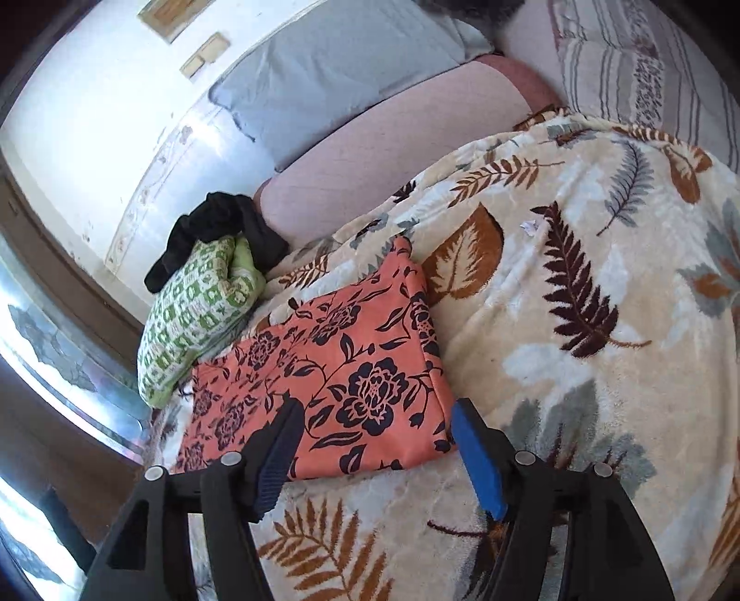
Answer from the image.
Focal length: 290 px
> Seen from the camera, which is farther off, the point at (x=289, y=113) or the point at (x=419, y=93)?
point at (x=289, y=113)
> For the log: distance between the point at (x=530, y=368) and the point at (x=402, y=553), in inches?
6.7
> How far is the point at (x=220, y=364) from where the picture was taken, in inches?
18.9
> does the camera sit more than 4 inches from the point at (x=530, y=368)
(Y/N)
Y
